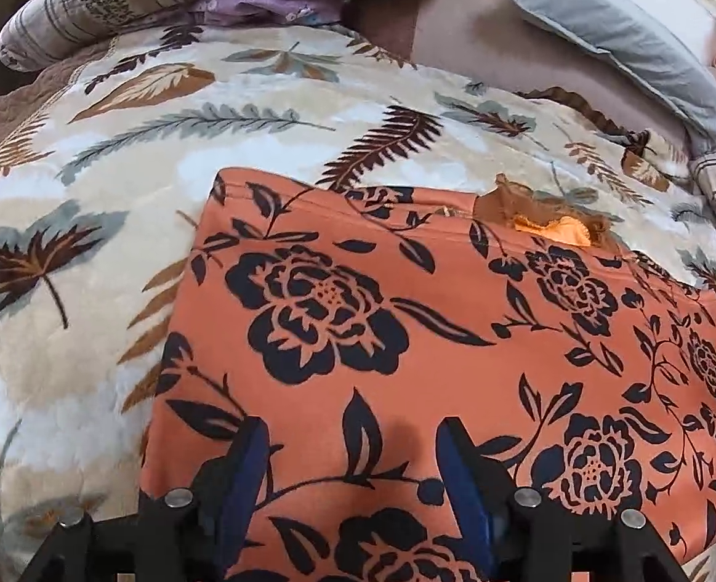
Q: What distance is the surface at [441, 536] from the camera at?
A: ~4.5 inches.
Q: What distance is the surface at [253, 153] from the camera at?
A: ~11.1 inches.
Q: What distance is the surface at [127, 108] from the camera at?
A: ~12.2 inches.
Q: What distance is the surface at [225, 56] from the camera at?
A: ~16.0 inches.
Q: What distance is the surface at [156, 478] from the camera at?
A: ~4.0 inches.
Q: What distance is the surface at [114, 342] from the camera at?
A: ~6.1 inches.
